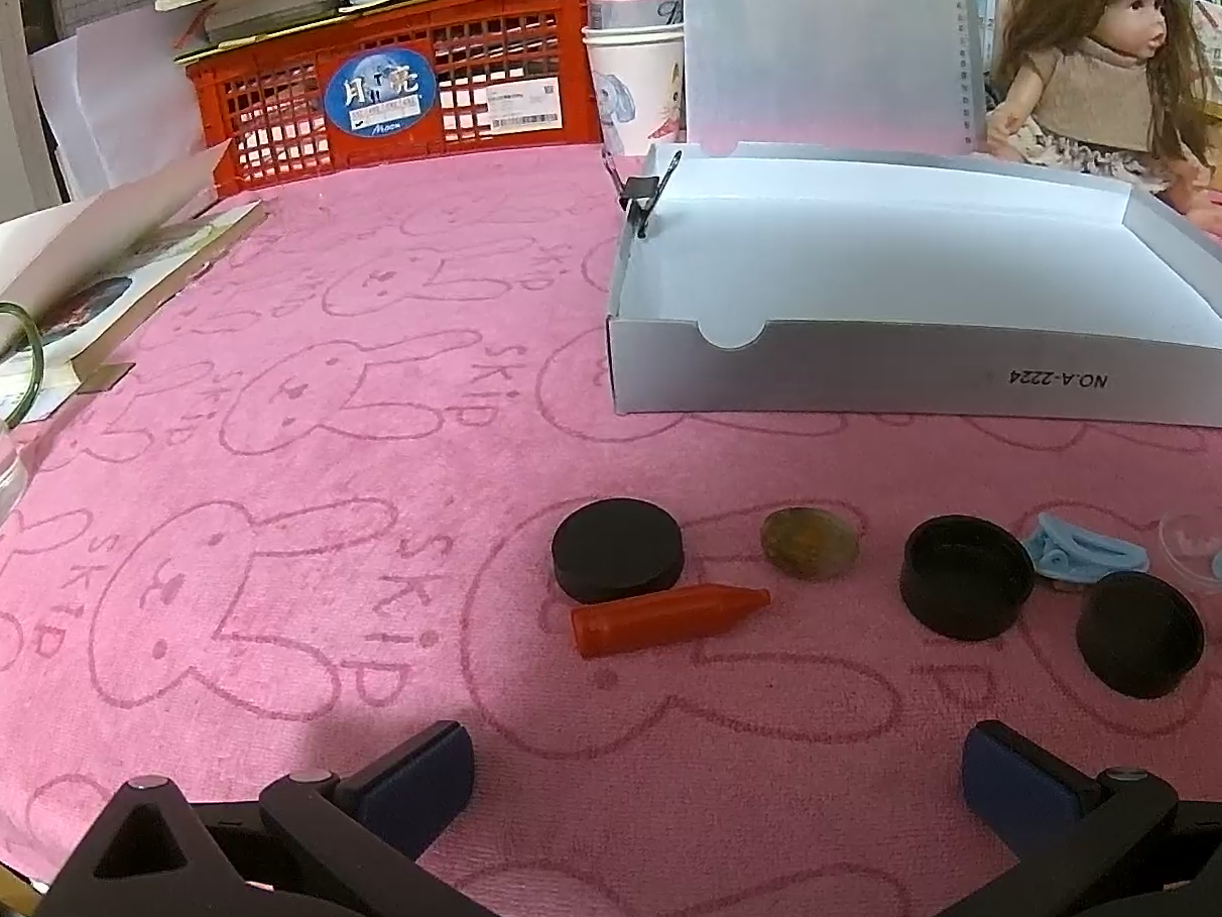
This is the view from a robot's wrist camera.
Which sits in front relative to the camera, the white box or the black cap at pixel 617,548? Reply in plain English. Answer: From the camera's viewpoint, the closer of the white box and the black cap at pixel 617,548 is the black cap.
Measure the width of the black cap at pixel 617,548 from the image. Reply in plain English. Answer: The estimated width of the black cap at pixel 617,548 is 3.3 centimetres.
